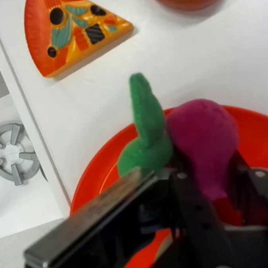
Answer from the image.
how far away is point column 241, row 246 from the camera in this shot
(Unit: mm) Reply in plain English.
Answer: Point column 241, row 246 appears at a camera distance of 75 mm.
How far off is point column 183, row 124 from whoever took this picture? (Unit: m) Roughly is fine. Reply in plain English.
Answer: In camera coordinates, point column 183, row 124 has a depth of 0.15 m.
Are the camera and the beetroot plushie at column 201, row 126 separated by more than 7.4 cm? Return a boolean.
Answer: true
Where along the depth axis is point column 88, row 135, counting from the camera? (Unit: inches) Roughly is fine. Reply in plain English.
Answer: From where the picture was taken, point column 88, row 135 is about 8 in away.
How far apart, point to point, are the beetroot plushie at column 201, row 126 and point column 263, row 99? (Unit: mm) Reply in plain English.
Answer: The estimated distance from point column 263, row 99 to the beetroot plushie at column 201, row 126 is 63 mm.
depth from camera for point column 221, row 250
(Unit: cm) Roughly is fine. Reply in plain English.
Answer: The z-distance from the camera to point column 221, row 250 is 7 cm.
